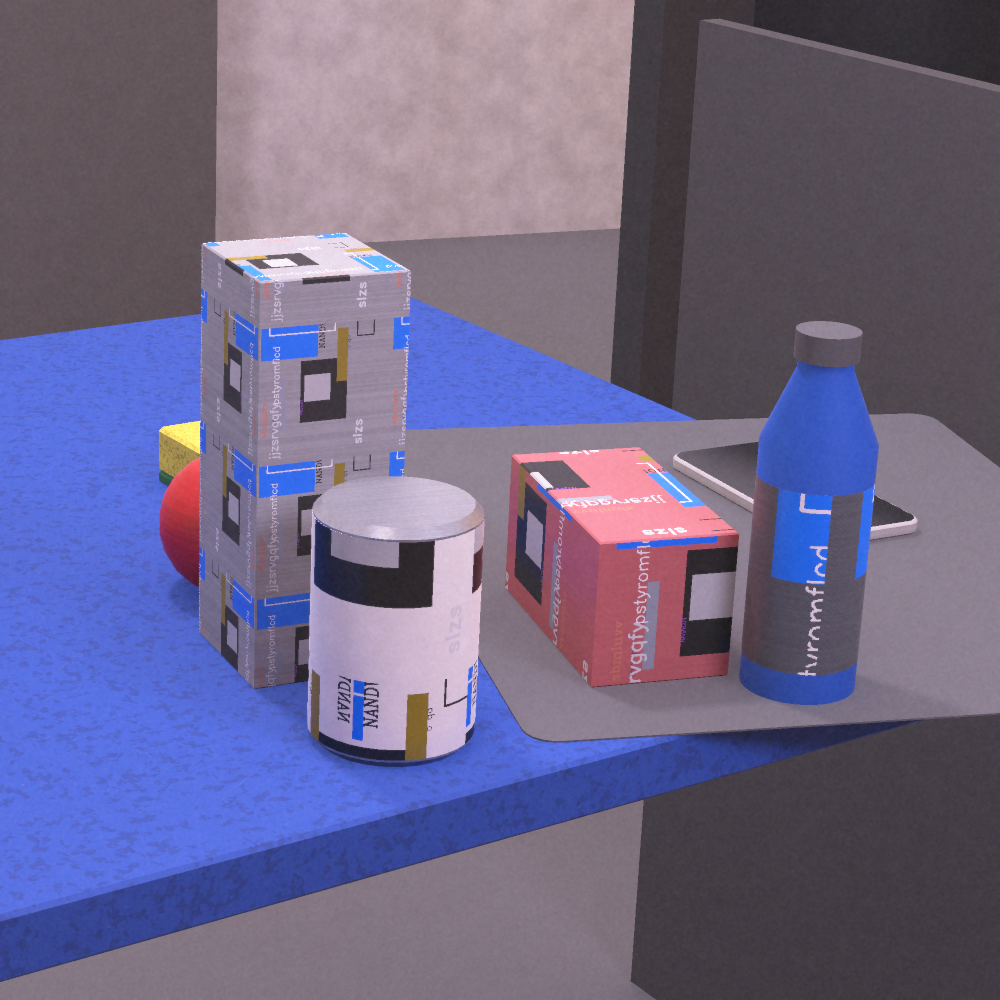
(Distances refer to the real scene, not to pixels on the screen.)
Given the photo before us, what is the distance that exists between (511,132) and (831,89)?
298.7cm

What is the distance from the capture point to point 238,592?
46.01 inches

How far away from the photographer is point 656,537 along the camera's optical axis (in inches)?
45.99

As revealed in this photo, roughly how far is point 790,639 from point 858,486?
78mm

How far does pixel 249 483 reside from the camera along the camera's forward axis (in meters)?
1.140

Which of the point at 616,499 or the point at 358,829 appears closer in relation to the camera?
the point at 358,829

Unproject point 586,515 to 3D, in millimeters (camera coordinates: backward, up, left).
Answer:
(-1192, -7, -41)

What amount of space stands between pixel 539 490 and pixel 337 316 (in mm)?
164

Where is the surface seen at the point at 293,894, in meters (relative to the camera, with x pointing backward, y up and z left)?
(-1.037, -0.161, 0.084)

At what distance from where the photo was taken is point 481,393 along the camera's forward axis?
161.8 cm

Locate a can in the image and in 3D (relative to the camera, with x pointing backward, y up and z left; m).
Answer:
[394, 620], at (-1.067, -0.051, 0.044)

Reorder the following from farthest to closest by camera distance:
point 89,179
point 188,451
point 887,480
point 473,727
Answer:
point 89,179 → point 887,480 → point 188,451 → point 473,727

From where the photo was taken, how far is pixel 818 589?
3.794ft

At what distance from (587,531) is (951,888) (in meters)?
0.814

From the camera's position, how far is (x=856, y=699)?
118.4 centimetres

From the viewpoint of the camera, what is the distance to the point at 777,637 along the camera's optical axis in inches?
45.99

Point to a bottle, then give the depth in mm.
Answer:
(811, 526), 1146 mm

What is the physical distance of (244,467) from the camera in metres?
1.143

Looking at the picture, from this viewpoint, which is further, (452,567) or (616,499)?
(616,499)
